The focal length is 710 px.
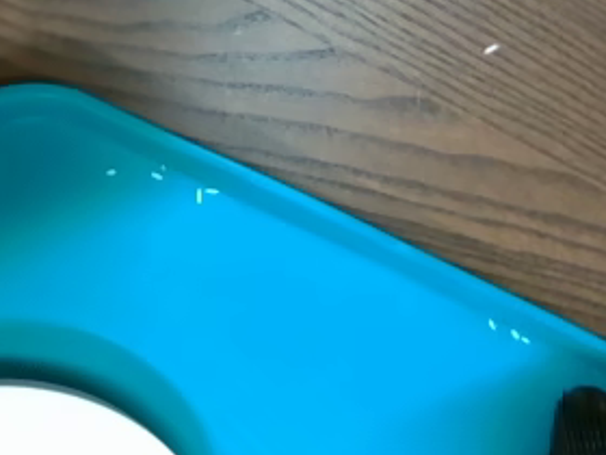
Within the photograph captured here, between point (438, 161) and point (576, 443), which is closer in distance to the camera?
point (576, 443)

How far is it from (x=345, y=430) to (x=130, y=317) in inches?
4.60

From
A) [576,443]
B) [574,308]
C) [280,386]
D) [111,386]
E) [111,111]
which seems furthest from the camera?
[574,308]

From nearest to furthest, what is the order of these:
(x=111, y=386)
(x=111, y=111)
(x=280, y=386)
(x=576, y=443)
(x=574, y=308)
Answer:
1. (x=576, y=443)
2. (x=111, y=111)
3. (x=111, y=386)
4. (x=280, y=386)
5. (x=574, y=308)

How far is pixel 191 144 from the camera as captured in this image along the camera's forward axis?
0.268m

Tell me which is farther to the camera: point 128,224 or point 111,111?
point 128,224

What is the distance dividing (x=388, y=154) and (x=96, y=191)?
0.124m

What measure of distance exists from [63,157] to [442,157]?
0.161m

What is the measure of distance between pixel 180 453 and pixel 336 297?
9.9 cm

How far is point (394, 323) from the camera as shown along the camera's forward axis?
33.0 centimetres

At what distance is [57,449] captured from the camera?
0.289 meters

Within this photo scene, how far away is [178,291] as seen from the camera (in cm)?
29.5

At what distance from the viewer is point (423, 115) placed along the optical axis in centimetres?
30.5

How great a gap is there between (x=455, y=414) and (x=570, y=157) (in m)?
0.133

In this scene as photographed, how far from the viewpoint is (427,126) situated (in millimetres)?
307

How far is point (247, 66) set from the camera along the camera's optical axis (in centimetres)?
27.7

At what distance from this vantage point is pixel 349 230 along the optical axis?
305mm

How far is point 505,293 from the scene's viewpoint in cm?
33.7

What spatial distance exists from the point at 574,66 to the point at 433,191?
82mm

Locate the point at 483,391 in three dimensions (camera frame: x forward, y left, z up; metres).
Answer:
(0.356, -0.085, -0.077)

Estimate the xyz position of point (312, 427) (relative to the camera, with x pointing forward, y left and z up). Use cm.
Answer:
(33.5, -0.3, -9.1)

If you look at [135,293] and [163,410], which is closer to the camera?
[135,293]

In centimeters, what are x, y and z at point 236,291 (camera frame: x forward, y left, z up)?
(30.3, 2.9, -2.7)
